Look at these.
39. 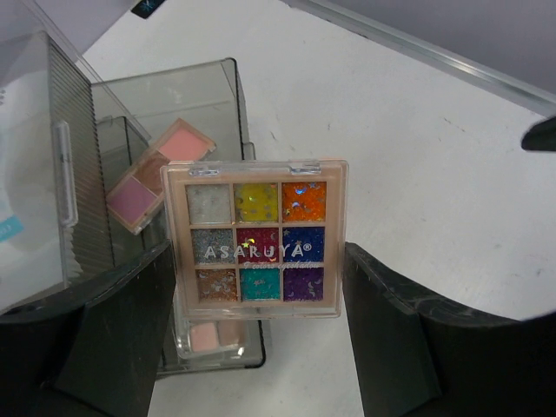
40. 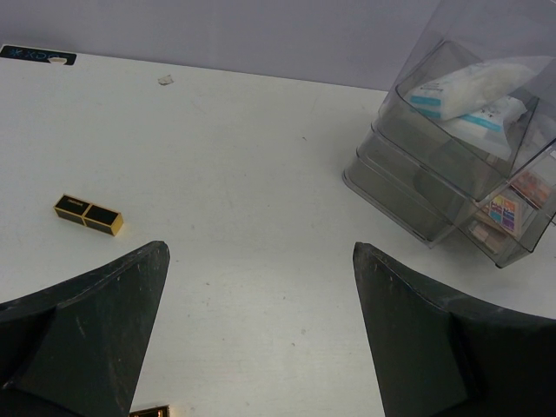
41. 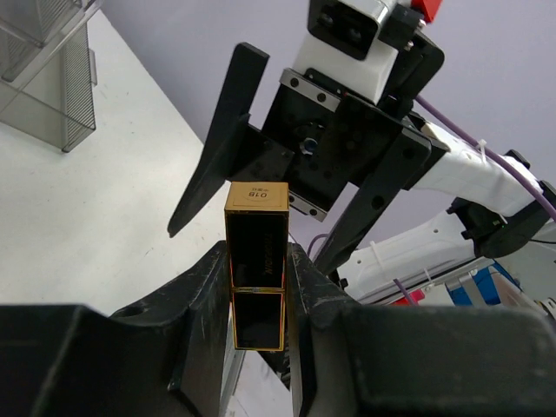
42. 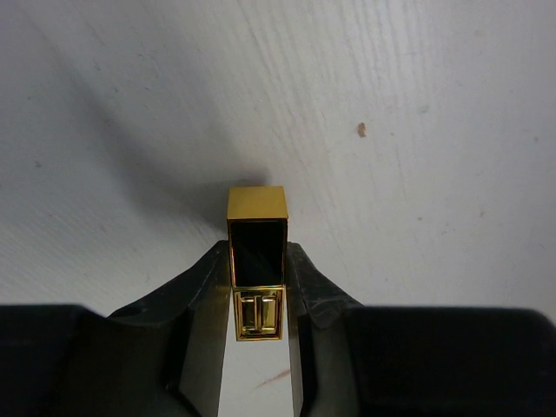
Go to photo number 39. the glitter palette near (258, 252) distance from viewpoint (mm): 146
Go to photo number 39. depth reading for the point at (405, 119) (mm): 356
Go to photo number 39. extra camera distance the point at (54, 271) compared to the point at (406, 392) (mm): 108
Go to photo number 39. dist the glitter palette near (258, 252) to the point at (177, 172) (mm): 47
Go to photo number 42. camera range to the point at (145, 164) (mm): 134
